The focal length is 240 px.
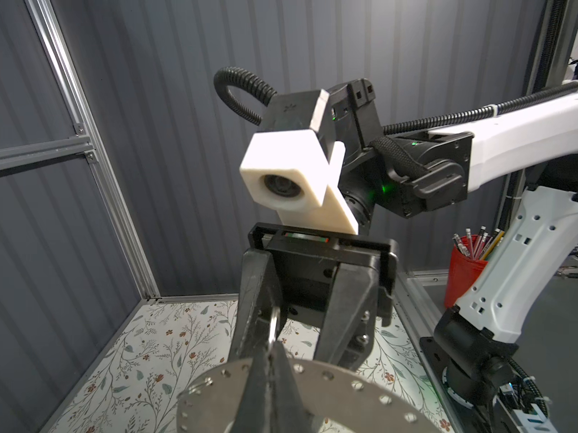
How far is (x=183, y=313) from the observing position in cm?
65.3

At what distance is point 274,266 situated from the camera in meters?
0.164

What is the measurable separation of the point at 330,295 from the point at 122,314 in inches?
30.15

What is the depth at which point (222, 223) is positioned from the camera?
67.2cm

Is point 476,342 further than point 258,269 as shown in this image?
Yes

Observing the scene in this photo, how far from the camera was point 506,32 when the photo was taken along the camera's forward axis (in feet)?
1.679

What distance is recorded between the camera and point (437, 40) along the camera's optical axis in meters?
0.517

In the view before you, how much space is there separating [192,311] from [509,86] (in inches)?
34.88

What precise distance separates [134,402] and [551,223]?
71.5 centimetres

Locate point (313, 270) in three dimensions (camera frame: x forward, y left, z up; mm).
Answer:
(154, -14, -32)

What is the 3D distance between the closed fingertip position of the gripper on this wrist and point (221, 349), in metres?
0.531

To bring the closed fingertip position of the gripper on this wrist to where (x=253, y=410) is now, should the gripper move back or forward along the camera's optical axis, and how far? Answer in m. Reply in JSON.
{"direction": "back", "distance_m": 0.031}

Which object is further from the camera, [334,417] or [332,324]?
[332,324]

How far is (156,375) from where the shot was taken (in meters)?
0.500

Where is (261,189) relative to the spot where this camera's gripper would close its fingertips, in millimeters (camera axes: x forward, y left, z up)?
(31, 6, 64)

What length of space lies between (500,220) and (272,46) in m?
0.670

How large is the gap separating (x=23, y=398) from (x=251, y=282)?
0.608 m

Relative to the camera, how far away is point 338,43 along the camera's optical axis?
0.513 meters

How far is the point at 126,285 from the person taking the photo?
686mm

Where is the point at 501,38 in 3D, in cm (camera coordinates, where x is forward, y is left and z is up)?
(51.6, -41.4, 32.8)

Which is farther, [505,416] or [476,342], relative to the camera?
[505,416]

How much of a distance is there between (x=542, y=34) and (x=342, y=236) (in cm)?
67.1

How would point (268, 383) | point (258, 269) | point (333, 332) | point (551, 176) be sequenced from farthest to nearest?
point (551, 176) > point (258, 269) > point (333, 332) > point (268, 383)

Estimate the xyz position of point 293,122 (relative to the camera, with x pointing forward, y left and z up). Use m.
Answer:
(0.103, -0.001, 0.037)

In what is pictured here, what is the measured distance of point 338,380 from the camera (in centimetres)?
9.4

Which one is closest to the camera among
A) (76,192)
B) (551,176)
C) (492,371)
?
(551,176)

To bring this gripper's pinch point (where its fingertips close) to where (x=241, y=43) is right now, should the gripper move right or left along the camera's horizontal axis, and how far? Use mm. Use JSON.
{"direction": "left", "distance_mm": 95}
